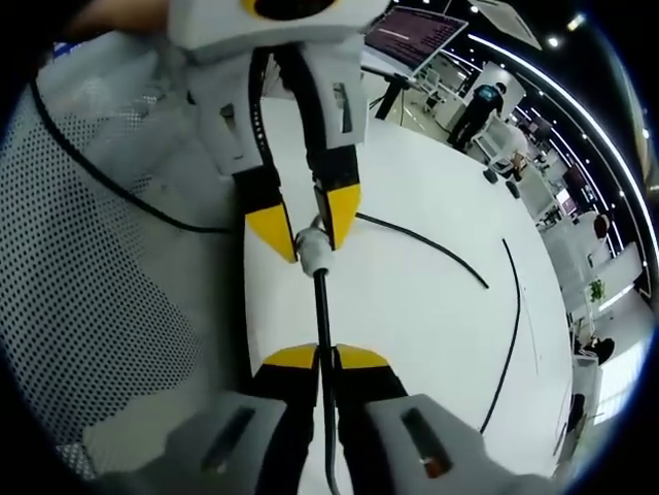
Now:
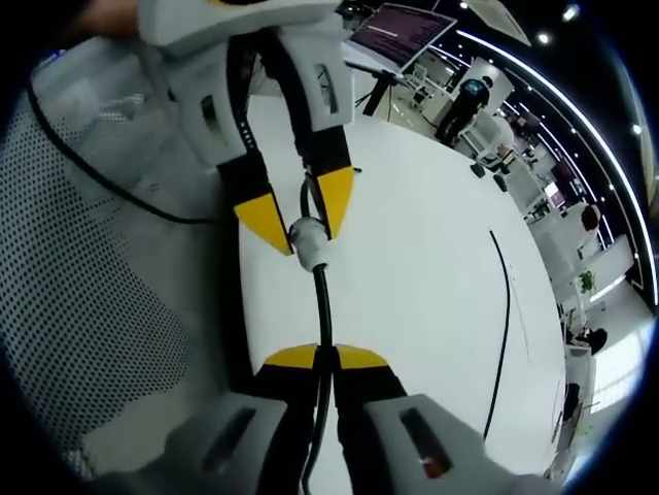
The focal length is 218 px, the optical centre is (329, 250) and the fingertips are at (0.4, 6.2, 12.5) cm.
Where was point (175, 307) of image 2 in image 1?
[184, 309]
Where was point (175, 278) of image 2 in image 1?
[183, 283]
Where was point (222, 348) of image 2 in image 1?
[230, 349]
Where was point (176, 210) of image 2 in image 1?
[186, 217]
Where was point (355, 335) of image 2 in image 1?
[358, 338]
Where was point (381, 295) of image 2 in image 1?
[386, 302]
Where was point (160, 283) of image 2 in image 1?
[168, 284]
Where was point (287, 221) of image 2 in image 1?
[295, 230]
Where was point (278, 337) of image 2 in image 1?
[282, 342]
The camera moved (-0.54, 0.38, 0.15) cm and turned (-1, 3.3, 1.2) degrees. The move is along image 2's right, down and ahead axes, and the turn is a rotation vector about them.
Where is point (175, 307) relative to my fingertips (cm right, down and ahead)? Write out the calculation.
Match in image 1: (184, 309)
Lens distortion: too large to triangulate
Depth ≈ 16.1 cm
Right of the camera ≈ -14.4 cm
Down from the camera ≈ 5.4 cm
Offset = (right, down, depth) - fingertips = (-14.4, 5.4, 16.1) - (0.4, 6.2, 12.5) = (-14.8, -0.8, 3.6) cm
Would closing now pinch that exact spot? no
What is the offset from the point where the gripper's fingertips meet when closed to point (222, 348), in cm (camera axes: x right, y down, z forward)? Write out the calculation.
Match in image 1: (230, 349)
Lens distortion: too large to triangulate
Depth ≈ 16.5 cm
Right of the camera ≈ -9.6 cm
Down from the camera ≈ 8.8 cm
Offset = (right, down, depth) - fingertips = (-9.6, 8.8, 16.5) - (0.4, 6.2, 12.5) = (-10.0, 2.6, 4.0) cm
Would closing now pinch that exact spot? no
